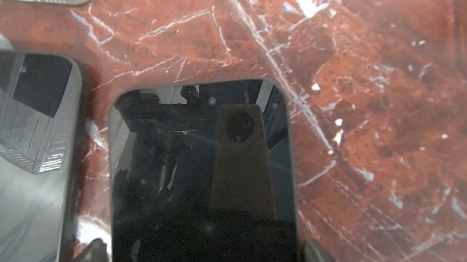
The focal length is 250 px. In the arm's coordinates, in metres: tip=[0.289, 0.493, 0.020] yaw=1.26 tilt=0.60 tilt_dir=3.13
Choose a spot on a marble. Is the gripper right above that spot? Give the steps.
Marble: at (412, 114)
Spot straight below the gripper: (197, 251)
Error right in the image ≈ 0.082 m
Error up in the image ≈ 0.047 m
Image right, in the arm's axes = (cos(yaw), sin(yaw)) = (cos(1.26), sin(1.26)) = (0.306, 0.952)
Image up, in the arm's axes = (-sin(yaw), cos(yaw)) = (-0.952, 0.306)
Move = error right × image right + error up × image up = 0.082 × (0.306, 0.952) + 0.047 × (-0.952, 0.306) = (-0.020, 0.092) m
Target = tip + move = (0.289, 0.493) + (-0.020, 0.092) = (0.269, 0.585) m
Length of the move = √((-0.020)² + 0.092²) = 0.094 m
Lined up (within 0.02 m)? 0.094 ≥ 0.02, so no
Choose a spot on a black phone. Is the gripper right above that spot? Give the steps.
Black phone: at (202, 184)
Spot straight below the gripper: (197, 251)
Error right in the image ≈ 0.003 m
Error up in the image ≈ 0.023 m
Image right, in the arm's axes = (cos(yaw), sin(yaw)) = (cos(1.26), sin(1.26)) = (0.306, 0.952)
Image up, in the arm's axes = (-sin(yaw), cos(yaw)) = (-0.952, 0.306)
Move = error right × image right + error up × image up = 0.003 × (0.306, 0.952) + 0.023 × (-0.952, 0.306) = (-0.021, 0.010) m
Target = tip + move = (0.289, 0.493) + (-0.021, 0.010) = (0.268, 0.503) m
Length of the move = √((-0.021)² + 0.010²) = 0.023 m
Lined up (within 0.02 m)? 0.023 ≥ 0.02, so no
